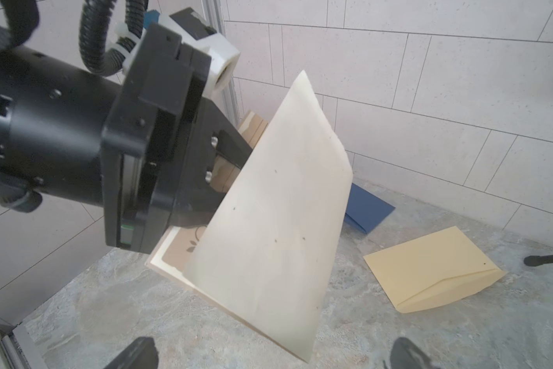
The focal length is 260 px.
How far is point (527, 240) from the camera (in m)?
0.533
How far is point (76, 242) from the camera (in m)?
0.612
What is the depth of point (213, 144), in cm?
16.5
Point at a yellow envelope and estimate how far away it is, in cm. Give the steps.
Pixel: (433, 269)
Edge pixels: (382, 287), (484, 254)
Size in the image = sqrt((484 - 382)^2 + (287 - 254)^2) = 107 px
True size ≈ 21.9 cm
Depth = focal length * true size / size in the image = 260 * 21.9 / 107 = 53.2 cm
